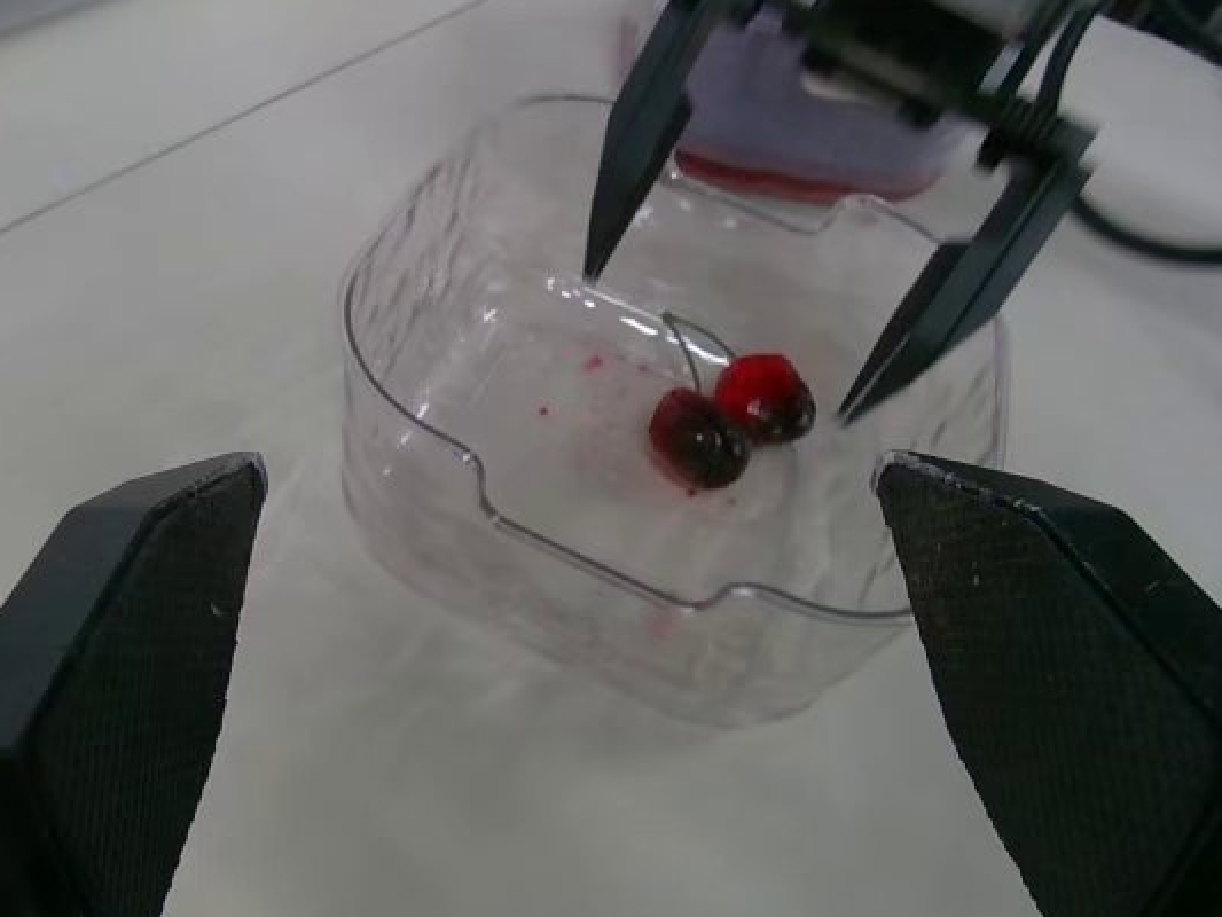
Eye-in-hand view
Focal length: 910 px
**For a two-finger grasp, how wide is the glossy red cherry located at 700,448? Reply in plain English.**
3.1 cm, roughly.

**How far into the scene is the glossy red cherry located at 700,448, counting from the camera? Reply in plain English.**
About 25.8 cm.

